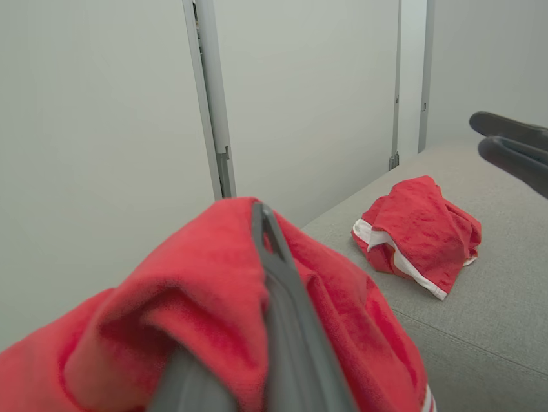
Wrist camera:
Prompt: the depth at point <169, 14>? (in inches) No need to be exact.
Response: 24 inches

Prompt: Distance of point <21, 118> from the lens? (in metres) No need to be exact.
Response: 0.46 metres

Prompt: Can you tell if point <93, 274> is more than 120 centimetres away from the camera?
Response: no

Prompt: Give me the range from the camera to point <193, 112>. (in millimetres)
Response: 696 millimetres

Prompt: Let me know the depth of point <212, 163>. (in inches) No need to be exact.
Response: 30 inches

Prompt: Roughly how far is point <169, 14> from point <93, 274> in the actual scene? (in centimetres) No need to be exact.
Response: 54 centimetres

